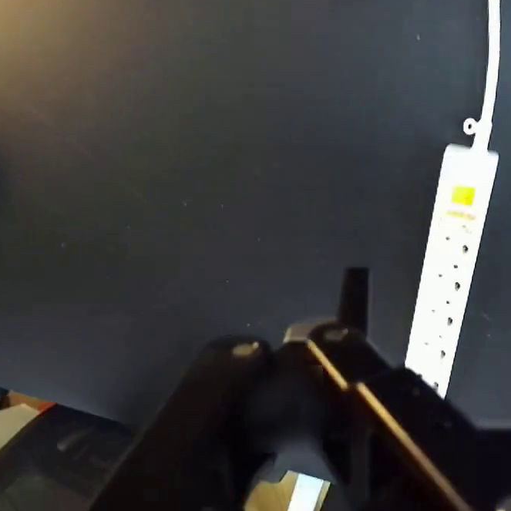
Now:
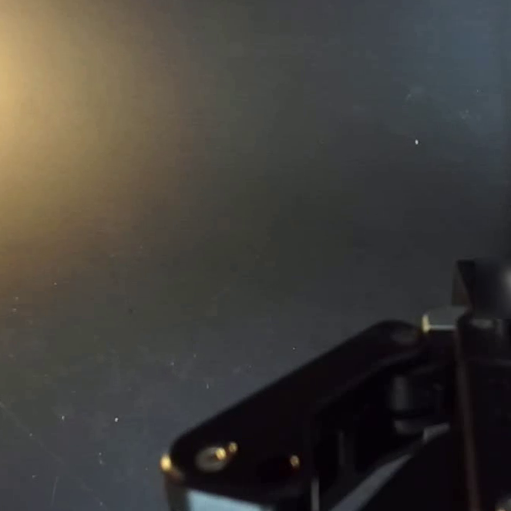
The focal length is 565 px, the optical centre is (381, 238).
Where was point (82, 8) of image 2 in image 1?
out of view
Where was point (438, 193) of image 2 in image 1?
[429, 68]
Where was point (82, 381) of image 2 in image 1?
[199, 180]
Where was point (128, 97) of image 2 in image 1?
out of view
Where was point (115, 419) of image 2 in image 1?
[222, 204]
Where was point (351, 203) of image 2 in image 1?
[376, 72]
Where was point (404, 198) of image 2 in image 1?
[408, 70]
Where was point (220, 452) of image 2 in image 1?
on the gripper
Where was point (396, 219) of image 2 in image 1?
[403, 83]
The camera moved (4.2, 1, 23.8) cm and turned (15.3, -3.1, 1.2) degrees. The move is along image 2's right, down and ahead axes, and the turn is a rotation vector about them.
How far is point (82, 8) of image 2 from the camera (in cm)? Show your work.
Match in image 1: out of view, so can't triangulate
Depth ≈ 36.5 cm
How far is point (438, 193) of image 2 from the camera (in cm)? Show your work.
Match in image 1: (429, 68)
Lens distortion: small
Without the rotation = (429, 68) rotated by (-15.3, 3.1, -1.2) degrees = (456, 222)
Disparity in y = 222 - 193 = 29 px
Pixels from centre = 222 - 238 = -16 px
Depth = (focal length · move down - pixels from centre · move ahead) / disparity = (565 · 1 - (-16) · 23.8) / 29 = (565 - (-380.8)) / 29 = 945.8 / 29 = 32.6 cm
